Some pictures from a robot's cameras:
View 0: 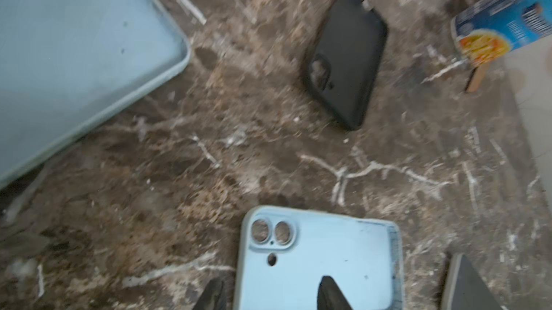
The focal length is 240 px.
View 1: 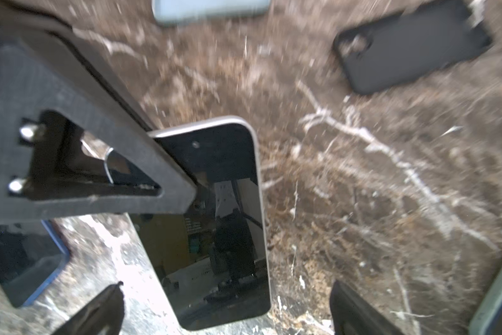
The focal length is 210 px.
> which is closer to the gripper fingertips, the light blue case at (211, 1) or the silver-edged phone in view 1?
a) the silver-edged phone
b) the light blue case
a)
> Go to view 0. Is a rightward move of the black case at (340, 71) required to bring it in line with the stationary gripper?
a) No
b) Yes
a)
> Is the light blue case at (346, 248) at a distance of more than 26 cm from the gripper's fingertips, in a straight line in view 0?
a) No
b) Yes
a)
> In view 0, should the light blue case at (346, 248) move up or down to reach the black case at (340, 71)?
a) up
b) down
a)
